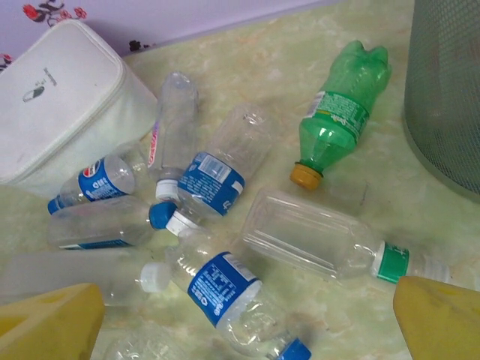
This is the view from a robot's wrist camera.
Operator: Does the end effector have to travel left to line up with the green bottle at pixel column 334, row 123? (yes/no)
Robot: No
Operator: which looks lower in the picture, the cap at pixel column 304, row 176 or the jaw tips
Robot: The jaw tips
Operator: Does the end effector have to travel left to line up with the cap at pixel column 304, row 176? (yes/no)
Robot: No
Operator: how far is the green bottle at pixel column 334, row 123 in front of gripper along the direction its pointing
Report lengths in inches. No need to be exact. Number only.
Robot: 8
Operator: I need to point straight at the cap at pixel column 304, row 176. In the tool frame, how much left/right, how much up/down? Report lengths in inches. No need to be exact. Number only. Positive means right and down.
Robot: 2, 2
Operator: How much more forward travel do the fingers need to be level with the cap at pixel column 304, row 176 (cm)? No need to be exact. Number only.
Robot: 20
